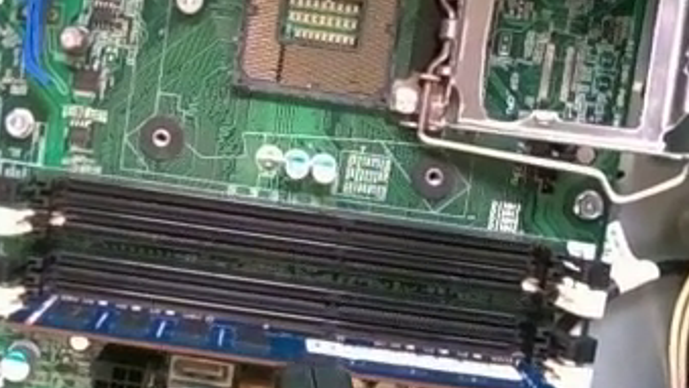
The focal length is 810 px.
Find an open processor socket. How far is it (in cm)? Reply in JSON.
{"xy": [316, 21], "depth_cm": 21.7}
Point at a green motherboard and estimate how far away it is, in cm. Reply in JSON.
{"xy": [155, 82], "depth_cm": 22.0}
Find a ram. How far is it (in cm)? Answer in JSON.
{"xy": [135, 324], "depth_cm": 20.5}
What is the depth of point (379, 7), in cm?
21.6
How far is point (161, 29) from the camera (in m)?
0.219
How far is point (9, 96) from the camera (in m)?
0.220
